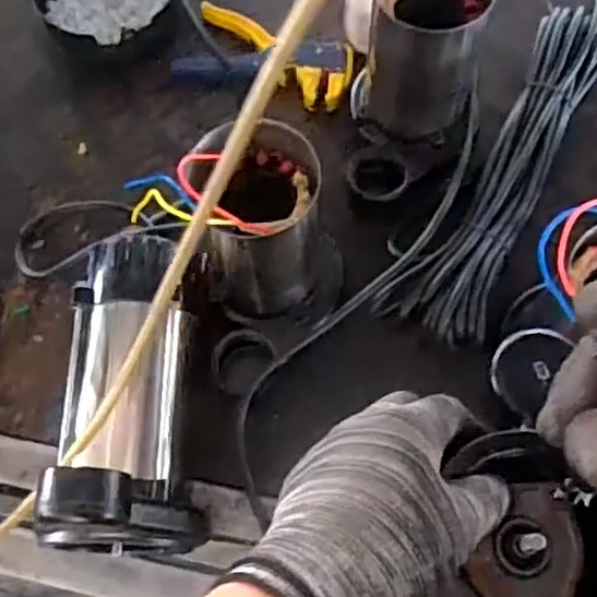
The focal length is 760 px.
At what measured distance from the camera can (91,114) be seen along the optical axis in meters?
0.748

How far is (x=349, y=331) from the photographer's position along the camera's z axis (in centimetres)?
63.5

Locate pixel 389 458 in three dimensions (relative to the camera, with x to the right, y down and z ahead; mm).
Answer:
(41, 73, 345)

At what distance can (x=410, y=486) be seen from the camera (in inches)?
13.02

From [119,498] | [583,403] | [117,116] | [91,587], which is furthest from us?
[117,116]

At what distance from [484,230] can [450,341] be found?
100mm

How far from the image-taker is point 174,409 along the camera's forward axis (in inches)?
22.63

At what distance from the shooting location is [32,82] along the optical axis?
0.754 m

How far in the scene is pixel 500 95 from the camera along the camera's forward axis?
73.8cm

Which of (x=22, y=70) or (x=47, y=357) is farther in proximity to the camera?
(x=22, y=70)

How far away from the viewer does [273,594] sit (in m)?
0.299

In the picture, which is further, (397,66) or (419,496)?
(397,66)

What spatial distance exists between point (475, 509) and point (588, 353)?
0.342 feet

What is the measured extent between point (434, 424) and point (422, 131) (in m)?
0.355

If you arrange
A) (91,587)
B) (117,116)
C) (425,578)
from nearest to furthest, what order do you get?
(425,578) < (91,587) < (117,116)

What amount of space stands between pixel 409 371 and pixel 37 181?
392mm

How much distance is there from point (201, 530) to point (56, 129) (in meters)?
0.418

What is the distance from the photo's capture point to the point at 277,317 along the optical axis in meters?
0.630

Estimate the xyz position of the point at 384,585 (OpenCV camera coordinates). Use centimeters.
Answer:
(3.5, 11.7, 31.1)

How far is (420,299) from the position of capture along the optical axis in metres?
0.623

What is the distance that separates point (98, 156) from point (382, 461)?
0.496 meters

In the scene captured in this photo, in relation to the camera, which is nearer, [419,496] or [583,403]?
[583,403]

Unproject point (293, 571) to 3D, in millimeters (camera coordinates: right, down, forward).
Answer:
(-2, 108, 302)
